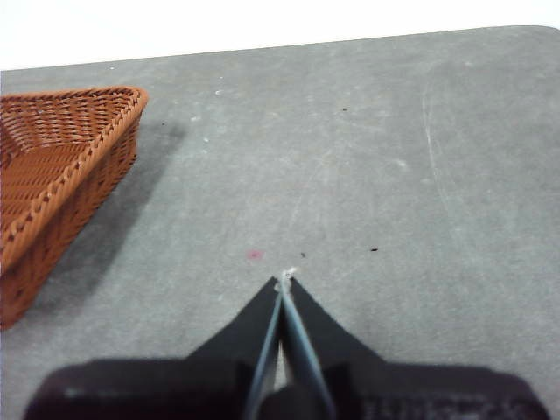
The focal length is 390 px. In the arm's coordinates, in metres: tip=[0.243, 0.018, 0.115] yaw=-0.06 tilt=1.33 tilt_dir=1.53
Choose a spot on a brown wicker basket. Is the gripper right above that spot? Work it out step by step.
Brown wicker basket: pixel (68, 140)
Where the gripper would land: below the picture
Offset right in the picture ≈ -0.244 m
Offset up in the picture ≈ 0.304 m
Picture right, in the arm's axes = (cos(yaw), sin(yaw)) = (cos(-0.06), sin(-0.06)) = (0.998, -0.060)
Picture up, in the arm's axes = (-sin(yaw), cos(yaw)) = (0.060, 0.998)
Move = offset right * picture right + offset up * picture up = -0.244 * (0.998, -0.060) + 0.304 * (0.060, 0.998) = (-0.225, 0.318) m
New position = tip + move = (0.243, 0.018) + (-0.225, 0.318) = (0.018, 0.336) m
Distance to move = sqrt((-0.225)^2 + 0.318^2) = 0.390 m
Lined up (within 0.02 m)? 0.390 >= 0.02, so no
